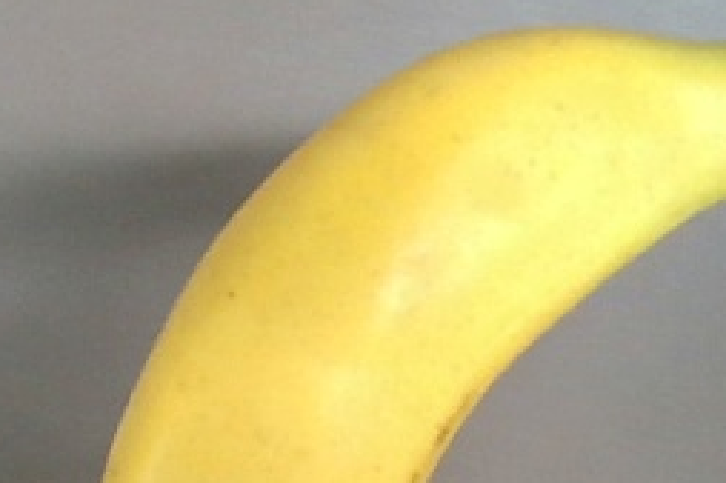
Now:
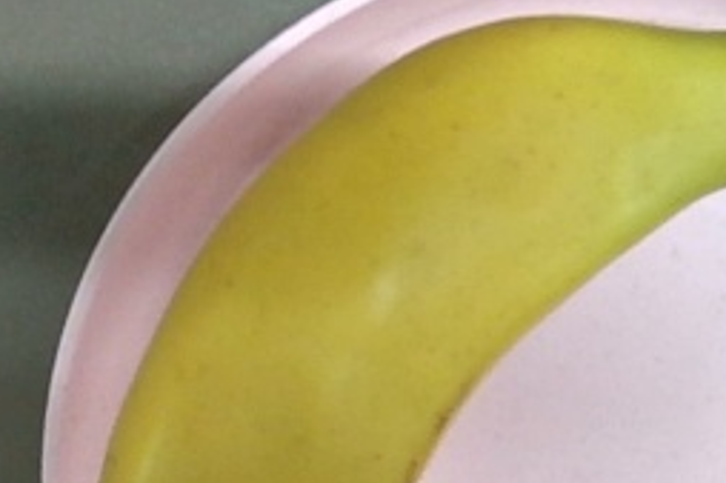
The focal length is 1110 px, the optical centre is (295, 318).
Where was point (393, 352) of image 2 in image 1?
moved
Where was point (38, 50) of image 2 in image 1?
out of view
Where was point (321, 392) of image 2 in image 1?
moved
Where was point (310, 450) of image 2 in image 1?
moved
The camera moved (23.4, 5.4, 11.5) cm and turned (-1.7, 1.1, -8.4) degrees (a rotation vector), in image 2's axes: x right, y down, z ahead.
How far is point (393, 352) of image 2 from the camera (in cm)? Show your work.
Match in image 1: it moved, so can't triangulate
Depth ~ 11.3 cm
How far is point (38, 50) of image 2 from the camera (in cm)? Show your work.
Match in image 1: out of view, so can't triangulate
Depth ~ 20.1 cm
